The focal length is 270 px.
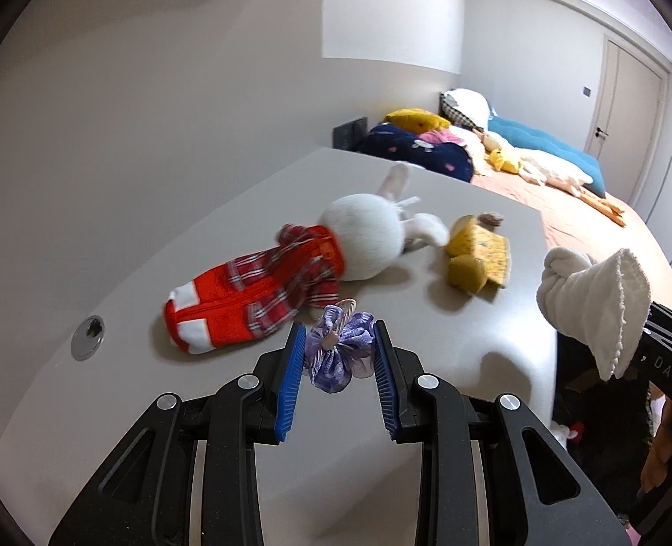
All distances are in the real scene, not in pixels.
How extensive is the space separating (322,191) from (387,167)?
0.526ft

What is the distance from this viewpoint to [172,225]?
333 mm

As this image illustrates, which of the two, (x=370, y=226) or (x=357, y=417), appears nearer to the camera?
(x=357, y=417)

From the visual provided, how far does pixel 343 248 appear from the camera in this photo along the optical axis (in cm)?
23.5

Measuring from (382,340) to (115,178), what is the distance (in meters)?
0.335

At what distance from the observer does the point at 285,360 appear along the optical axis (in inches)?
3.49

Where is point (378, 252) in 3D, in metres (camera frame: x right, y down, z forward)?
(0.038, -0.018, 0.237)

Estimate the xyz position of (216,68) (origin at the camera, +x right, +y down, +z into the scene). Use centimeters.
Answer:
(-16.8, -28.4, 27.0)

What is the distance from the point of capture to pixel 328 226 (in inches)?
9.48

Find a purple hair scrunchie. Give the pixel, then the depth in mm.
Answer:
[339, 347], 110 mm

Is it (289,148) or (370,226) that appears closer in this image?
(370,226)

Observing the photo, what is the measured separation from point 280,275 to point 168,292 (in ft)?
0.481

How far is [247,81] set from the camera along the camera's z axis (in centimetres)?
32.8

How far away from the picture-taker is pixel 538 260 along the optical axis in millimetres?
310

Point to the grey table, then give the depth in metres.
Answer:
(207, 237), 0.344 metres

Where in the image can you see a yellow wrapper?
(484, 254)

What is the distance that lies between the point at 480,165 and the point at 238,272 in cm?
139.1

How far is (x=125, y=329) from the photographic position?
9.09 inches

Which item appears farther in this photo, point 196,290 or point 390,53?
point 390,53

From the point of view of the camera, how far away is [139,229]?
0.286 meters
